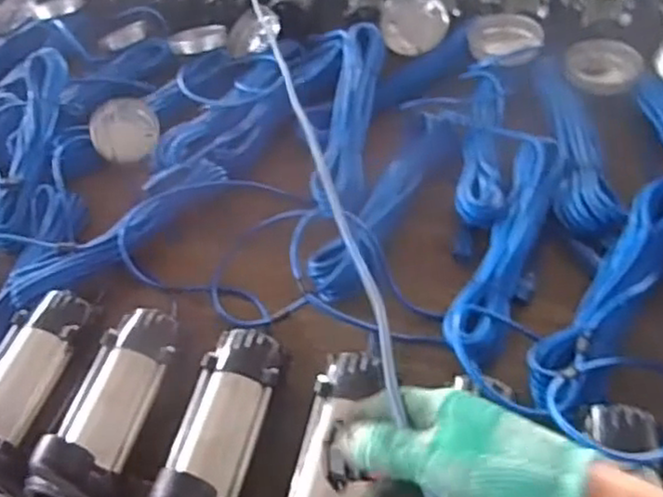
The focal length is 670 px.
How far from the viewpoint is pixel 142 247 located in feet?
2.899

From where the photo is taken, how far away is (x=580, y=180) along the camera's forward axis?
92.9cm

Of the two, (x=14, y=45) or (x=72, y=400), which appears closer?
(x=72, y=400)

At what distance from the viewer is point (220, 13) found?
1.203 meters

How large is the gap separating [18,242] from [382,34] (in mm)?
654

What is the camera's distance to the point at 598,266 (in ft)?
2.896

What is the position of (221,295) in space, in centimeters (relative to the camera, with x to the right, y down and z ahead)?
(-14.6, 6.3, 87.9)

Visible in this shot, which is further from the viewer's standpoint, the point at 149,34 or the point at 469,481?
the point at 149,34

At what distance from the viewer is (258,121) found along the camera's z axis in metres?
1.012

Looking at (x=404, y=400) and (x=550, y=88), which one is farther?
(x=550, y=88)

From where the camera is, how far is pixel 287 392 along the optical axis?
853 mm

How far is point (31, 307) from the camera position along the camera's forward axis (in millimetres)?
805

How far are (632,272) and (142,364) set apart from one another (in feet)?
1.923

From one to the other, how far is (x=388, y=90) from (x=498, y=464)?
845 mm

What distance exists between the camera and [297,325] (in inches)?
33.78

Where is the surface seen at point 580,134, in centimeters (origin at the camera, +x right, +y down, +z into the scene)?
(35.3, -16.4, 100.2)

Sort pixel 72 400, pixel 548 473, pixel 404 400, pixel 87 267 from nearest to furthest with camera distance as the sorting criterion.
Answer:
1. pixel 548 473
2. pixel 404 400
3. pixel 72 400
4. pixel 87 267

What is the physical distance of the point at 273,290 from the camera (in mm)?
893

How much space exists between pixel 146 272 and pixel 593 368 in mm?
544

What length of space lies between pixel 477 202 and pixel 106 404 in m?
0.534

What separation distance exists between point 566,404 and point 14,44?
109.0cm

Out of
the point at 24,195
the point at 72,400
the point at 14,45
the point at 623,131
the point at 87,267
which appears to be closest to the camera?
the point at 72,400

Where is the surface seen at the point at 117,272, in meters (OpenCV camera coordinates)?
(-0.282, 0.032, 0.859)
